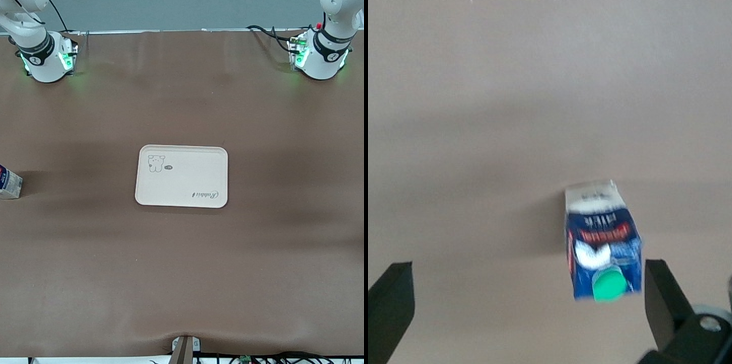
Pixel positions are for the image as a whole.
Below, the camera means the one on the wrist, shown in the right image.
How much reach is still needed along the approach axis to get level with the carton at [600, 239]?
The carton at [600, 239] is 218 millimeters ahead.

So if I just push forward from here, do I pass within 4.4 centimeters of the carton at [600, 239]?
No.

